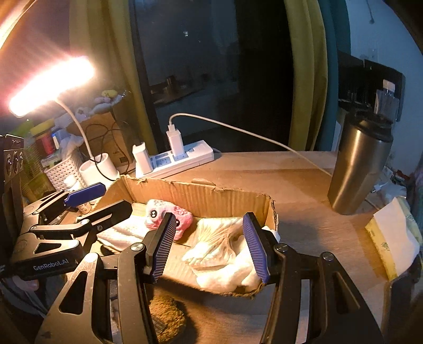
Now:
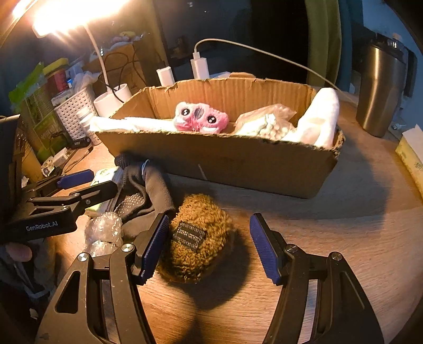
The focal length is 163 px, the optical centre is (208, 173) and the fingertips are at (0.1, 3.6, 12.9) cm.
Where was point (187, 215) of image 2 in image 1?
[156, 311]
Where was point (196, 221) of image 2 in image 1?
[161, 317]
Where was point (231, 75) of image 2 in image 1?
[192, 181]
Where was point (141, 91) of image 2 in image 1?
[118, 179]
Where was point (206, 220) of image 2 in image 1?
[167, 318]
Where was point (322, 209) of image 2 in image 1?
[260, 307]
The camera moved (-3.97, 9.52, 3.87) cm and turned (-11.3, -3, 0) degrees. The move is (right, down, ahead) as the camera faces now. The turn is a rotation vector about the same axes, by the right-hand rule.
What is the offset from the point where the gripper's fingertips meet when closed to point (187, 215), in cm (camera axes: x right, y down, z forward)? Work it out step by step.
Same point in image 1: (156, 311)
Lens distortion: too large to triangulate
Depth ≈ 11.4 cm
Right of the camera ≈ -1.5 cm
Down from the camera ≈ 3.1 cm
From the fingertips = (right, down, depth) − fingertips = (-1.5, 3.1, 11.4) − (0.1, 3.6, 12.9) = (-1.6, -0.5, -1.5) cm
Between the fingers? yes
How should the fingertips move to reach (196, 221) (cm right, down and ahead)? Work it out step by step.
Same point in image 1: (161, 317)
Lens distortion: too large to triangulate
Depth ≈ 10.9 cm
Right of the camera ≈ -0.9 cm
Down from the camera ≈ 3.4 cm
From the fingertips = (right, down, depth) − fingertips = (-0.9, 3.4, 10.9) − (0.1, 3.6, 12.9) = (-1.0, -0.2, -2.0) cm
Between the fingers? yes
